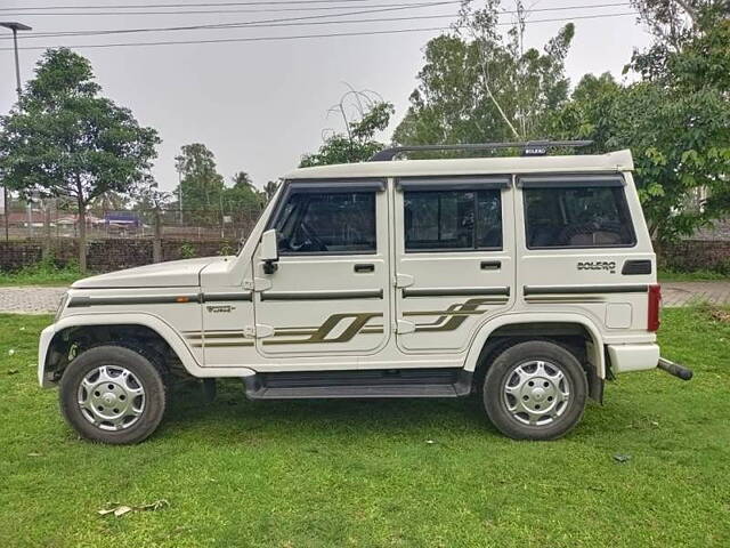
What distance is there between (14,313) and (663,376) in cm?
978

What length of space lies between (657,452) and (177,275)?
359 cm

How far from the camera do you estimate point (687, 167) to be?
416 inches

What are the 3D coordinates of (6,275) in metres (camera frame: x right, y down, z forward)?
(-9.36, 0.04, 14.81)

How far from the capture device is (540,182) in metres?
4.05

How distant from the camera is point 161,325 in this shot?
4031 millimetres

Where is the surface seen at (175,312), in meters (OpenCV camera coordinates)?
(-1.35, 0.27, 4.03)

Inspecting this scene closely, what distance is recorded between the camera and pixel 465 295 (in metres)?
4.03

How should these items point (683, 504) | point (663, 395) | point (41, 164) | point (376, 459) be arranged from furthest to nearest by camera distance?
point (41, 164)
point (663, 395)
point (376, 459)
point (683, 504)

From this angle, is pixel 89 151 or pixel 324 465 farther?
pixel 89 151

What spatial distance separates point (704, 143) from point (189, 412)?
1005 centimetres

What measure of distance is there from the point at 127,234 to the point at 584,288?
1377 centimetres

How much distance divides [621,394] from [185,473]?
12.8 ft

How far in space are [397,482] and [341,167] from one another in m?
2.16

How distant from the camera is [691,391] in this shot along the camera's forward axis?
536 cm

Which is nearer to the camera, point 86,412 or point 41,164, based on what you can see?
point 86,412

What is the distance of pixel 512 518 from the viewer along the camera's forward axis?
10.3 ft

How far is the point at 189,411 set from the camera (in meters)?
4.91

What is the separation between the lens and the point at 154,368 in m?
4.12

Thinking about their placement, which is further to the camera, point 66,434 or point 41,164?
point 41,164

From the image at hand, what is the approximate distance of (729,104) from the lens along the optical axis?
10.4 metres

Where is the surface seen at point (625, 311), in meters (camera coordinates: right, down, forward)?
(1.85, 0.26, 4.04)

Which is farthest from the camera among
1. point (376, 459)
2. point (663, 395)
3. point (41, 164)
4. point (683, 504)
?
point (41, 164)
